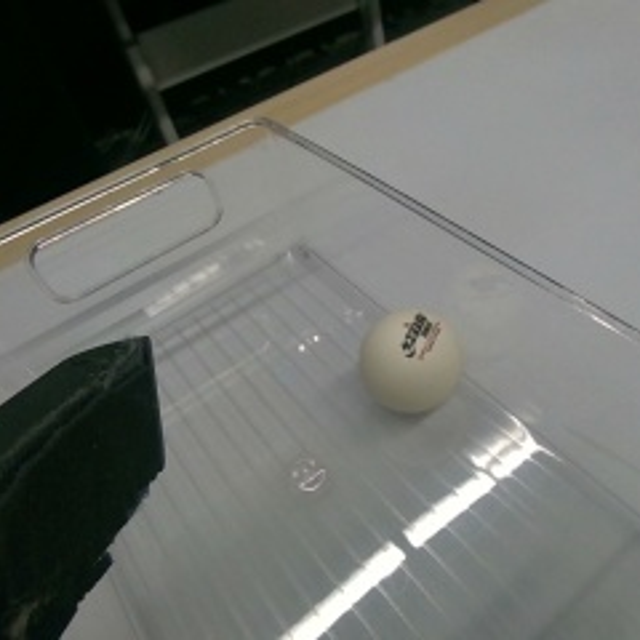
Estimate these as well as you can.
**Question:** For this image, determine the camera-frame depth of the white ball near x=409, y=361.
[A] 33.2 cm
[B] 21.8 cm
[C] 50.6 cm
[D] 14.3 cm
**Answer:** B

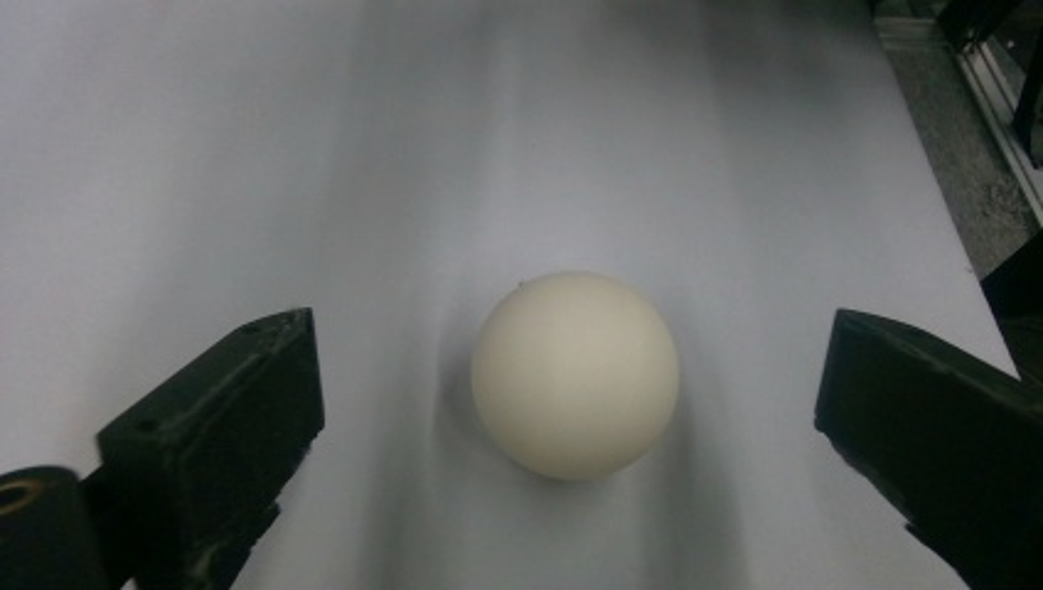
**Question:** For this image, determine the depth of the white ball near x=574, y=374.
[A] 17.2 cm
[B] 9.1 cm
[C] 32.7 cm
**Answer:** B

